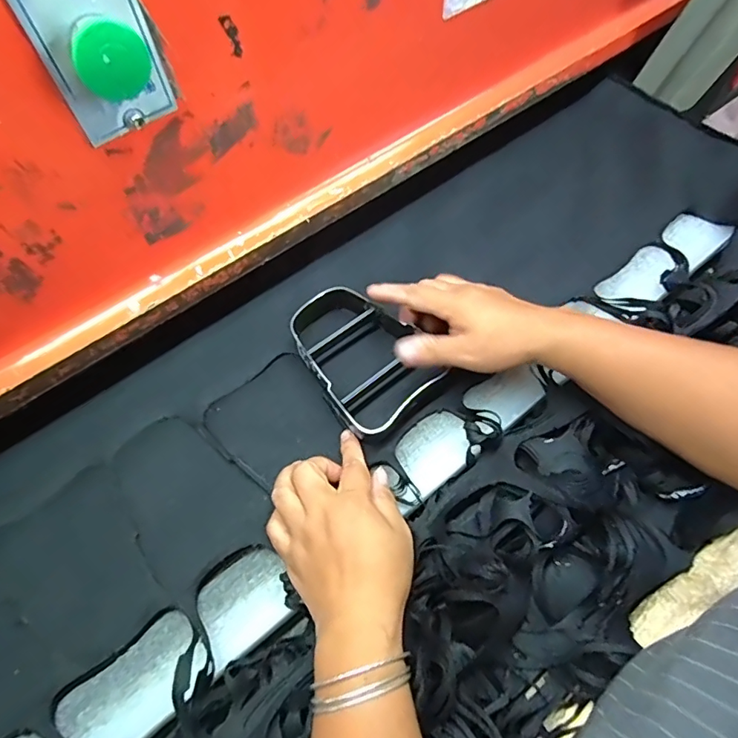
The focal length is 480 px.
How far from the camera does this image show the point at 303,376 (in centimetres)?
44.9

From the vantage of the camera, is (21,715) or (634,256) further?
(634,256)

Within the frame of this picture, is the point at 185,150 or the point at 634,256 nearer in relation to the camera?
the point at 185,150

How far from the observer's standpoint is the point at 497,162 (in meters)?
0.594

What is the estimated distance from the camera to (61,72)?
0.266 meters

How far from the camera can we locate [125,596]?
358 millimetres

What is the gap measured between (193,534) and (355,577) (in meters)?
0.142

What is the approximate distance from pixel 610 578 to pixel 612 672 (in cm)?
6.6

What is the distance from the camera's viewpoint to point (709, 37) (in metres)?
0.629

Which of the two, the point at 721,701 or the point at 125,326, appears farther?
the point at 125,326

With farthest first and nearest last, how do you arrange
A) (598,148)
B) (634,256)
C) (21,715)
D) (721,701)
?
(598,148)
(634,256)
(21,715)
(721,701)

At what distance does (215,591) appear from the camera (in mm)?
371

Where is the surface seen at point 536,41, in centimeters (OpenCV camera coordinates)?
(19.4, -37.9, 55.9)

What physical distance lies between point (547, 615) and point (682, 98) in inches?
29.96

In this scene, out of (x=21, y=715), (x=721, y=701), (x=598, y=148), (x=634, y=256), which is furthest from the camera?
(x=598, y=148)

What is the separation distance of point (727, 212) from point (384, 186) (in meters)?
0.379

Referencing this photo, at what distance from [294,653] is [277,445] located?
157 millimetres

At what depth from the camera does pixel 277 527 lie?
36.2 cm

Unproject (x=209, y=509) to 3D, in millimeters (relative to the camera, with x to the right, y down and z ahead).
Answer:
(-128, 113, 389)

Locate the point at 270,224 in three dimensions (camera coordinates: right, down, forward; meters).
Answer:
(-0.089, -0.130, 0.435)

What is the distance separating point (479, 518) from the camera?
0.385 meters

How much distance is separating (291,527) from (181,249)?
9.71 inches

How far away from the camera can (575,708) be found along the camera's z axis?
32.4cm
